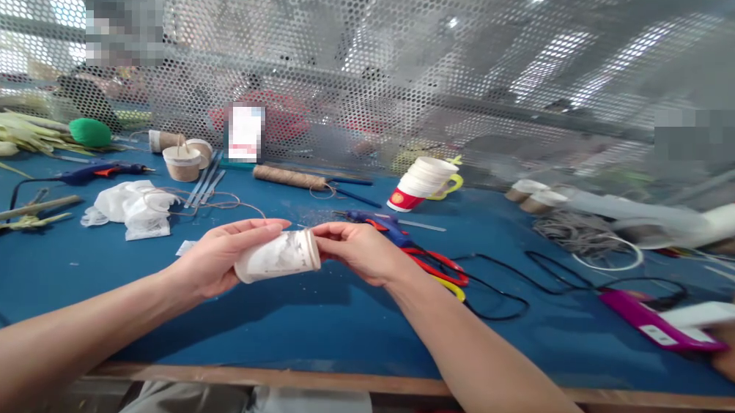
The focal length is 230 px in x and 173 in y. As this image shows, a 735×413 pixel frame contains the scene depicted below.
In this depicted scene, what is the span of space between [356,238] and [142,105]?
1.988ft

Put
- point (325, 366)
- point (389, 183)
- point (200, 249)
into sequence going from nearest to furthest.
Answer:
point (200, 249), point (325, 366), point (389, 183)

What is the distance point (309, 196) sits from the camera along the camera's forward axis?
483 mm

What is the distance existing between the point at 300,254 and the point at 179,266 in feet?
0.33

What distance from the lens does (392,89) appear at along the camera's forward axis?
2.44 metres

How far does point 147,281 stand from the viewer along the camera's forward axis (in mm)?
128

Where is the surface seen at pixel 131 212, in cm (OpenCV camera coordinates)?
(-31.4, 0.9, 22.9)

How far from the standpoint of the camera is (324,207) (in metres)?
0.47

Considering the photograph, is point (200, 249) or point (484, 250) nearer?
point (200, 249)

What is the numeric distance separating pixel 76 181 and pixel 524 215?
100.5 cm

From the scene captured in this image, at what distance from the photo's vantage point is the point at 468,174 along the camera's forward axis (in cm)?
95.0

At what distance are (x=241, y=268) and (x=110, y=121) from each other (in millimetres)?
621

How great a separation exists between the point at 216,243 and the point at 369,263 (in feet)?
0.47

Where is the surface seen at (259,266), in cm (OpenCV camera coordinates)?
(-9.3, 7.1, 18.7)

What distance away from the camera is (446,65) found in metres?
2.52

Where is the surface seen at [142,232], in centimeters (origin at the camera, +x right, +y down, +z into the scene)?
(-30.0, 4.7, 23.4)

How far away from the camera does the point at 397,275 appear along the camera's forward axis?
0.23m

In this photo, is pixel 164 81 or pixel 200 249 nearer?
pixel 200 249

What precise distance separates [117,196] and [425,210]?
0.62 meters

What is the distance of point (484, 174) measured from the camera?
977 millimetres

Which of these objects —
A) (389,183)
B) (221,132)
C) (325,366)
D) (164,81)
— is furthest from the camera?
(389,183)

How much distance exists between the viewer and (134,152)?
15.78 inches
